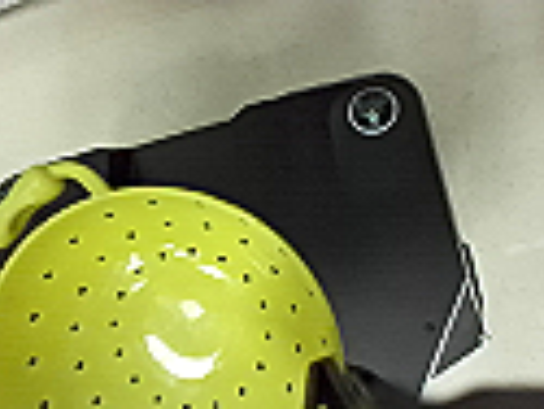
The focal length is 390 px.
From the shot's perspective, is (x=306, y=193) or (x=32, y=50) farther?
(x=32, y=50)

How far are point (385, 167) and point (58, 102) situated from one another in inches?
33.57

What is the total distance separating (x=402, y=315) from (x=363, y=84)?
0.256m

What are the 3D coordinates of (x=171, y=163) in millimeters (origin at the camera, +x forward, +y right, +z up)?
(568, -144, 60)

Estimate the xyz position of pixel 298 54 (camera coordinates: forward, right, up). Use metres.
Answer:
(0.797, 0.053, 0.305)

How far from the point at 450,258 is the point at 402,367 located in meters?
0.115

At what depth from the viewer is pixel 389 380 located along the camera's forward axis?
36.9 cm

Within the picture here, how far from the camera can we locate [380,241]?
1.340 ft

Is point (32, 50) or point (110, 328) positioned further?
point (32, 50)

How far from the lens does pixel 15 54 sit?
39.92 inches

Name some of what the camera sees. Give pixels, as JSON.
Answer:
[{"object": "lime-green perforated bowl", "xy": [154, 311]}]

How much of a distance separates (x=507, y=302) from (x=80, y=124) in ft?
3.104

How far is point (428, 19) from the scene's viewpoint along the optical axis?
0.727m

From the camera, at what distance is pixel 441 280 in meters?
0.381

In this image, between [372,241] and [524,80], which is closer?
[372,241]

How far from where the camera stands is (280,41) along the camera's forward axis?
81.2 cm

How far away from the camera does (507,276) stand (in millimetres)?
631

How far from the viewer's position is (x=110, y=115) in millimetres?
908
